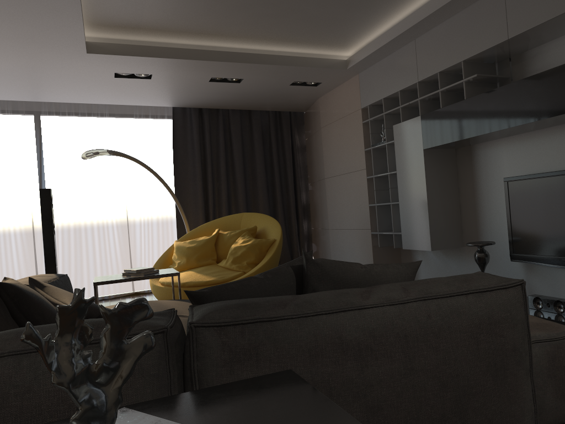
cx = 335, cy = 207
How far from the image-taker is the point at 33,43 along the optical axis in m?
3.99

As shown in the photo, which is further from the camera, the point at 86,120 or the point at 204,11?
the point at 86,120

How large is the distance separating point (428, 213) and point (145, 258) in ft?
13.7

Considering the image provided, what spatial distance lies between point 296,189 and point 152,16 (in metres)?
3.84

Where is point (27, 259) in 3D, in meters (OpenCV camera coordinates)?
(-3.83, 0.65, 6.02)

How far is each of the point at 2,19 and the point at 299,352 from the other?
362cm

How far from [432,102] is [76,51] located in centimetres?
323

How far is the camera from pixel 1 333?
1.25m

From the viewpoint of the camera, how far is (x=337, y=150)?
625 cm

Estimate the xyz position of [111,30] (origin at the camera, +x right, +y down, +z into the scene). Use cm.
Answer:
(-199, -156, 430)

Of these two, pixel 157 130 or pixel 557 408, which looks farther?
pixel 157 130

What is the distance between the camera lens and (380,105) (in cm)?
552

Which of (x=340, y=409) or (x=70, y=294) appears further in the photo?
(x=70, y=294)

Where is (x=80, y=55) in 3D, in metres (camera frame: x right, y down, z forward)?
(-2.28, -1.35, 4.33)

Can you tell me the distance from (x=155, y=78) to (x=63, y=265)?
9.32 ft

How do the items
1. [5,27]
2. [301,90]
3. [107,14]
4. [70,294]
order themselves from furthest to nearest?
[301,90] > [107,14] > [5,27] > [70,294]

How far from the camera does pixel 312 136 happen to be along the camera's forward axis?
720 centimetres

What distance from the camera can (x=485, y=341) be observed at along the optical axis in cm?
146

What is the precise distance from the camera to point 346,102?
5921 millimetres

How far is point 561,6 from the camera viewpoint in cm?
313

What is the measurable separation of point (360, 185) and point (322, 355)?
4.48 meters

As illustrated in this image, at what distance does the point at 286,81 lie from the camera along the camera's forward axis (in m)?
5.71

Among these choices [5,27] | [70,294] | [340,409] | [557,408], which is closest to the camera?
[340,409]
